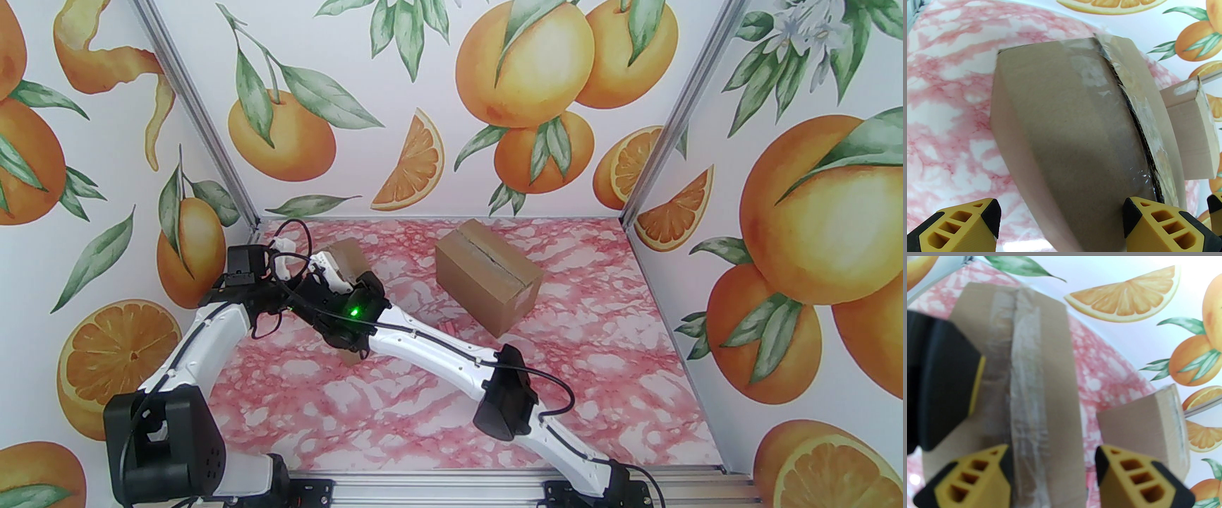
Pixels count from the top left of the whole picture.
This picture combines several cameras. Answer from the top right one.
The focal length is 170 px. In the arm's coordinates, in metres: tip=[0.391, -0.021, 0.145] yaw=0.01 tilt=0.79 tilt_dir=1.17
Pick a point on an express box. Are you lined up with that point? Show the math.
Express box: pixel (1064, 122)
Going straight down, the gripper lands at: (1051, 203)
Offset right in the image ~ -0.001 m
Offset up in the image ~ 0.044 m
Image right, in the arm's axes = (cos(yaw), sin(yaw)) = (cos(0.01), sin(0.01)) = (1.000, 0.010)
Image up, in the arm's axes = (-sin(yaw), cos(yaw)) = (-0.010, 1.000)
Move = offset right * image right + offset up * image up = -0.001 * (1.000, 0.010) + 0.044 * (-0.010, 1.000) = (-0.001, 0.044) m
New position = tip + move = (0.391, -0.021) + (-0.001, 0.044) = (0.390, 0.023) m
Length of the move = sqrt((-0.001)**2 + 0.044**2) = 0.044 m
Lined up (within 0.02 m)? 0.044 >= 0.02, so no
